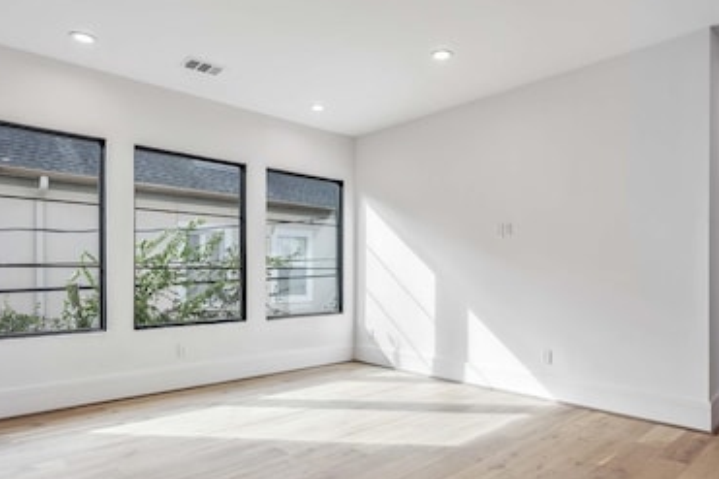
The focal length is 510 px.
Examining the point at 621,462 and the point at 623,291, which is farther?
the point at 623,291

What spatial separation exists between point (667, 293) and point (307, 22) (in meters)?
3.20

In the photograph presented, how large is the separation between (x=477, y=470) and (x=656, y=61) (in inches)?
126

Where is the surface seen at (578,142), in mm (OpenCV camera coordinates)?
(1827, -784, 4223)

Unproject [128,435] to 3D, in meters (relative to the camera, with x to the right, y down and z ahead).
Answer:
(-1.57, 1.35, 3.46)

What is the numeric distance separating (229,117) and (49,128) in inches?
63.8

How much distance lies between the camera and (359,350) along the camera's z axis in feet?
20.4

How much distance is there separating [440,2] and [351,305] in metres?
3.85

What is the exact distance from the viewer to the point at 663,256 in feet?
12.0

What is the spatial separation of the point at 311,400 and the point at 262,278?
5.31 ft

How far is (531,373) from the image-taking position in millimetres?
4379

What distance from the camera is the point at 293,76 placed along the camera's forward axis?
4.57 metres

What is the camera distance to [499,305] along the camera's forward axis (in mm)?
4715

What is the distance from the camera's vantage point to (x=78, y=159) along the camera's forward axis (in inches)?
182

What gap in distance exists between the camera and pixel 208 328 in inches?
197

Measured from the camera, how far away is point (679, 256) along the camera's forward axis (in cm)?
357

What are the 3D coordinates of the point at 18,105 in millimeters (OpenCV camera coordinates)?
(-2591, -995, 4118)

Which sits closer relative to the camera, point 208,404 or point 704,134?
point 704,134

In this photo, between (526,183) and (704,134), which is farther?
(526,183)

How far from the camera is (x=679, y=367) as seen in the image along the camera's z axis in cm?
350

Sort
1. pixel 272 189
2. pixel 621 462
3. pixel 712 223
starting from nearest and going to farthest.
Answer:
pixel 621 462, pixel 712 223, pixel 272 189

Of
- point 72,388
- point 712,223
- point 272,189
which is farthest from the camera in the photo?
point 272,189

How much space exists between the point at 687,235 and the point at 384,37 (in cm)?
259
